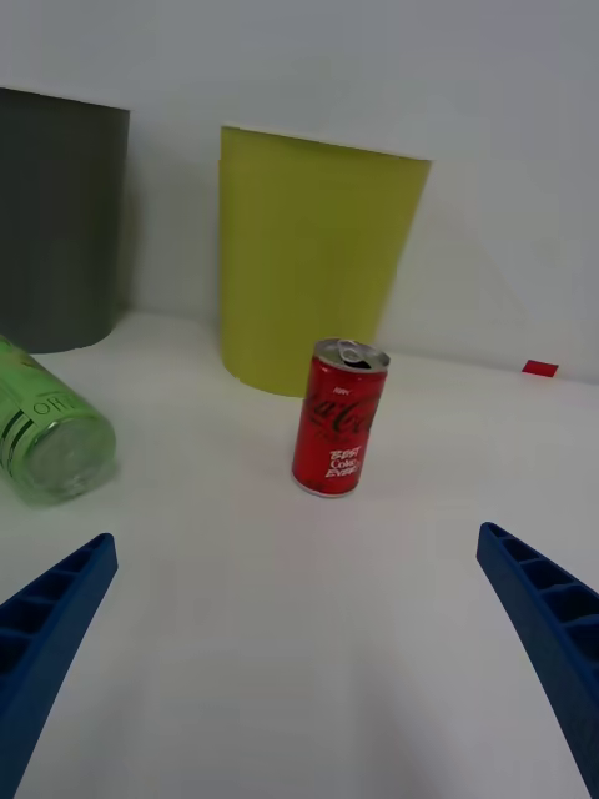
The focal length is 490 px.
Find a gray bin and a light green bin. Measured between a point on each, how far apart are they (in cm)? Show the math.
Gray bin: at (59, 219), depth ≈ 43.1 cm
Light green bin: at (316, 256), depth ≈ 41.4 cm
Gap across the image ≈ 23.1 cm
Depth gap = 43.1 - 41.4 = 1.7 cm
Total distance = √(gap across the image² + depth gap²) = √(23.1² + 1.7²) = 23.2 cm
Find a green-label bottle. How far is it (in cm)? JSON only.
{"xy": [48, 430], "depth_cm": 27.7}
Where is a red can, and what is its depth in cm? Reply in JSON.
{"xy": [337, 418], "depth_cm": 32.2}
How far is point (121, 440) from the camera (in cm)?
37.8
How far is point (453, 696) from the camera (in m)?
0.236
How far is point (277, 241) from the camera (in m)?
0.412
